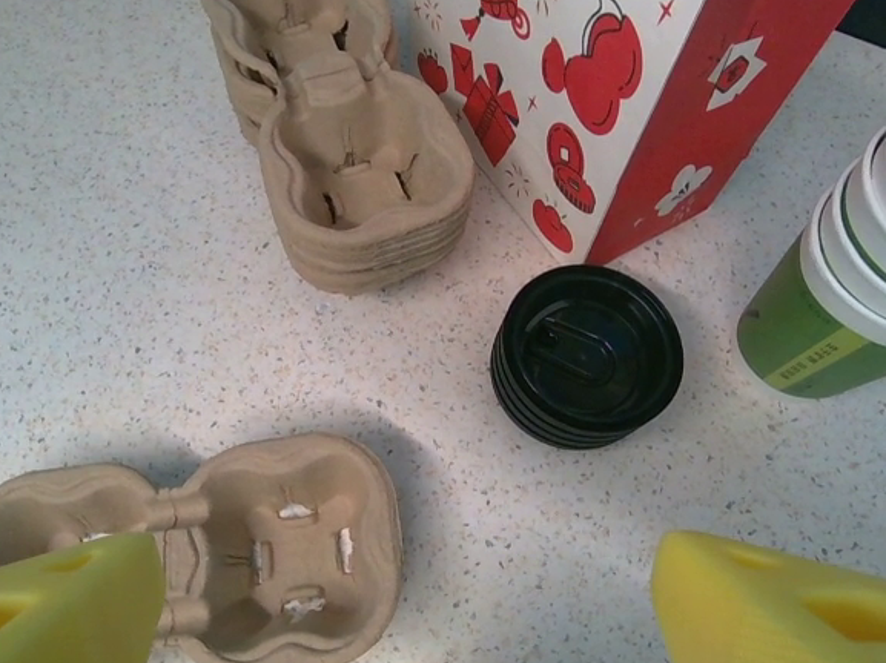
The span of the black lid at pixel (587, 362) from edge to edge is 97 mm.
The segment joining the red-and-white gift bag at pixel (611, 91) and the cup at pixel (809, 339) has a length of 147 mm.
